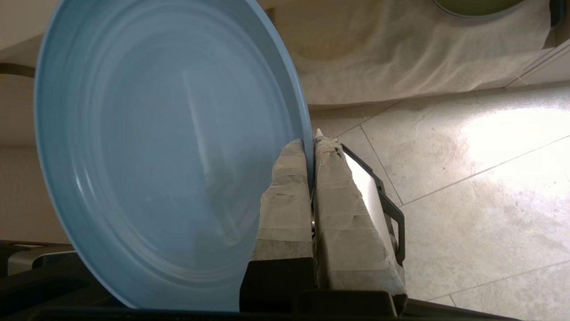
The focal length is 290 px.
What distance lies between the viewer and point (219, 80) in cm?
15.7

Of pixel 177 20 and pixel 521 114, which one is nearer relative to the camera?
pixel 177 20

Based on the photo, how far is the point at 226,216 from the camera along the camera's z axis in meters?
0.177

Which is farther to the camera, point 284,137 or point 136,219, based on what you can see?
point 136,219

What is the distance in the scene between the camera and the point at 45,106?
178mm

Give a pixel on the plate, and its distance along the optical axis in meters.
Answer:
(164, 151), 0.185 meters

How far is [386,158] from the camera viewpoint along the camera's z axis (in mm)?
1033

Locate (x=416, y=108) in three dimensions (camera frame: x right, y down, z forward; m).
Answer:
(0.449, -0.185, 0.990)

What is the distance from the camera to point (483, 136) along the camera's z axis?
0.913 m

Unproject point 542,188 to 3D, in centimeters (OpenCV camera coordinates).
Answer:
(77.0, 8.2, 85.4)

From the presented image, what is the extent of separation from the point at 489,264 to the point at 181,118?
108.5 cm

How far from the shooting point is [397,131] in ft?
3.336

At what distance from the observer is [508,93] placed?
880 millimetres

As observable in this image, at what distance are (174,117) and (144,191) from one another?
2.29 inches

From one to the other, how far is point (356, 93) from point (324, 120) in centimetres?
40.6

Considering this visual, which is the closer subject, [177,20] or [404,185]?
[177,20]

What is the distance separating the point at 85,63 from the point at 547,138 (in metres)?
1.124

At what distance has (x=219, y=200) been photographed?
0.178m
